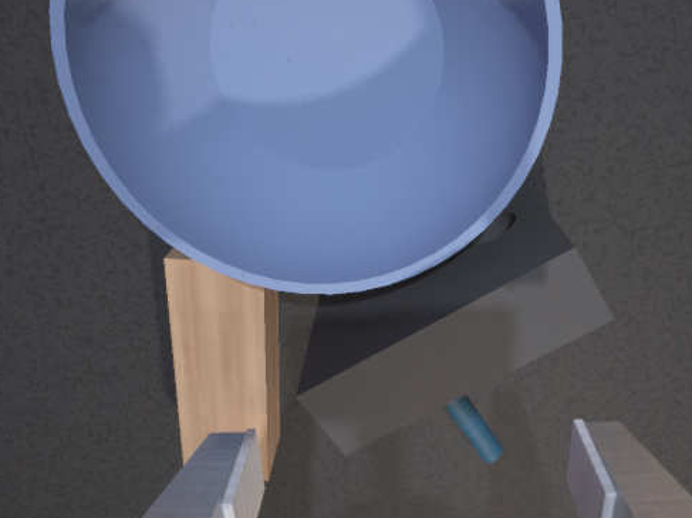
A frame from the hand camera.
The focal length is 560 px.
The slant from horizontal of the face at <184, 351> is 0°.
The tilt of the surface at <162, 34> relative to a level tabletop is 50°.
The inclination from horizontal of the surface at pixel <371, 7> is 0°.
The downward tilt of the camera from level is 65°.
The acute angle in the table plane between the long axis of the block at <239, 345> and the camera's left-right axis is 88°.
